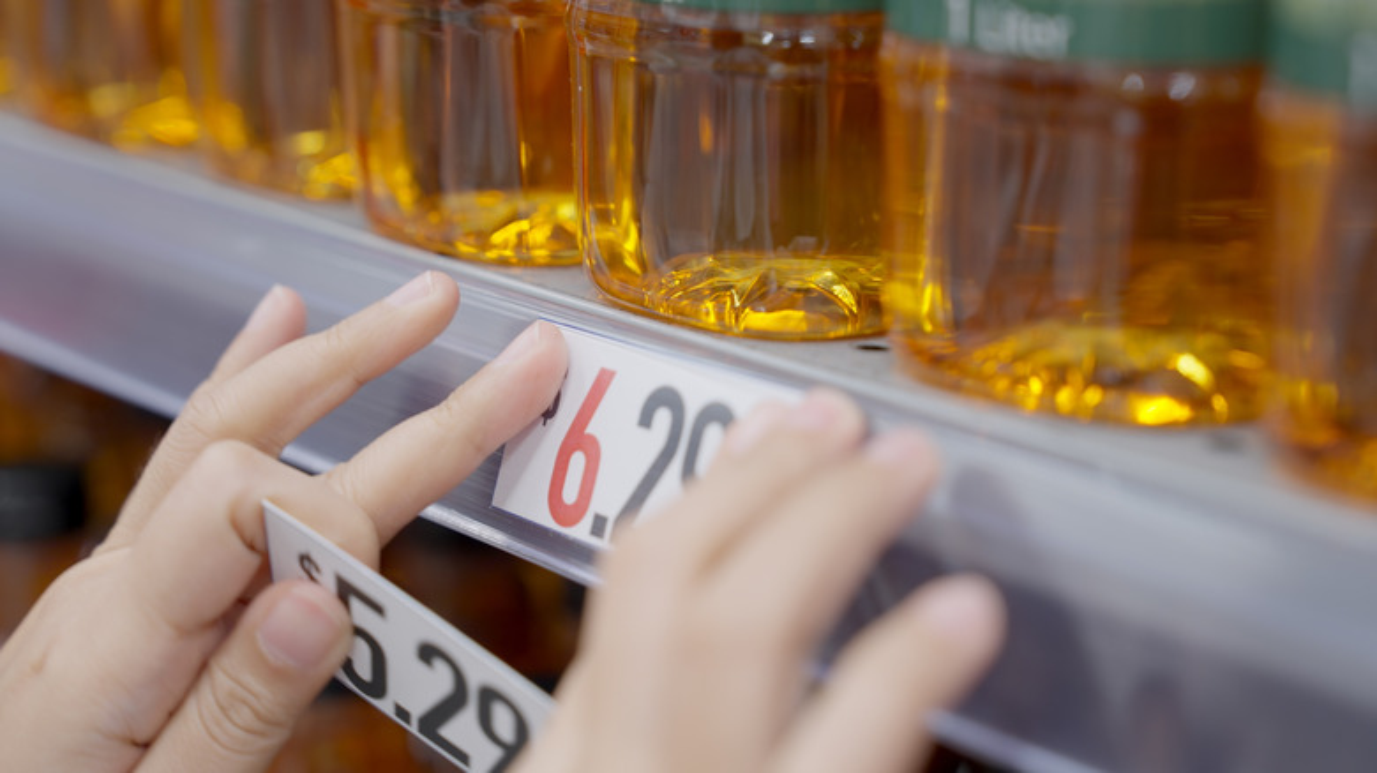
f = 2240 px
How much length does the bottle base @ (x=1104, y=373) have? (Unit: cm) Digits only.
6.7
Need to know how long the red number 6 is before moving on. (Unit: cm) Digits only.
3.2
What depth does the camera see the red number 6 at? (Unit: cm) Digits only.
44.6
